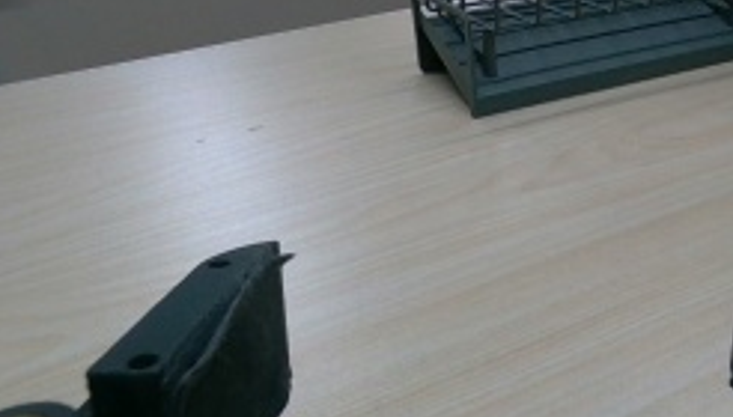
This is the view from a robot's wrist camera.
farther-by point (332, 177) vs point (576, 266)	10.4 centimeters.
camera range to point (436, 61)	52.0 centimeters.
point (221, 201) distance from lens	37.2 centimeters.
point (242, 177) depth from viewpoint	39.4 centimeters.
